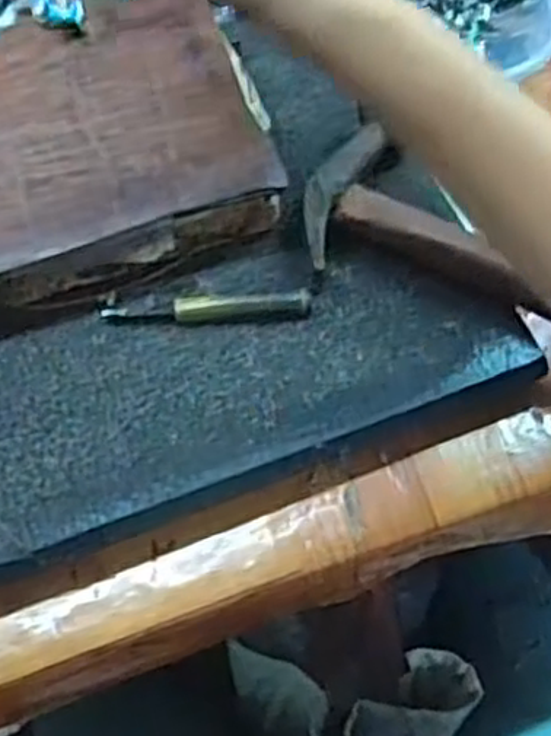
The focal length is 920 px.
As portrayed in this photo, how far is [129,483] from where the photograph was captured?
439 mm

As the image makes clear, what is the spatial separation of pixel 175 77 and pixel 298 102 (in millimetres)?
79

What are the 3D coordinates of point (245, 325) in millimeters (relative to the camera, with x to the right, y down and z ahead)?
(-15, -21, 484)

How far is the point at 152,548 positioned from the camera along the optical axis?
0.455m

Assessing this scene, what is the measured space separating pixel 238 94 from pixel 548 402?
23.3 centimetres

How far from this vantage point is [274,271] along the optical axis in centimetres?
50.0

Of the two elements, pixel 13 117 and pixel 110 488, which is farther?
pixel 13 117

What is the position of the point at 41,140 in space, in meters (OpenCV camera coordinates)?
(-0.120, -0.116, 0.498)

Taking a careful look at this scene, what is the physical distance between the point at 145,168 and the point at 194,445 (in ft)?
0.477

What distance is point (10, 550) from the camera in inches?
16.68

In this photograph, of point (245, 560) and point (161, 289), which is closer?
point (245, 560)

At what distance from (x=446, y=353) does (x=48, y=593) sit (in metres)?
0.232

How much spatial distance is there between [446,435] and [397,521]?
5.4cm

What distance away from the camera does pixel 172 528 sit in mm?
458

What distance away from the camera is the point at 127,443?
44.9cm

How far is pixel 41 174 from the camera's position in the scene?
485 mm

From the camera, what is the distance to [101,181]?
48.2 centimetres

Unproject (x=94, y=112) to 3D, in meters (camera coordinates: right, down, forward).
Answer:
(-0.095, -0.132, 0.507)

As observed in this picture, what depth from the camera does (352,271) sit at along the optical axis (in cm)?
50.1

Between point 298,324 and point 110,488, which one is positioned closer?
point 110,488

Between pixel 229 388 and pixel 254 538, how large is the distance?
0.076m
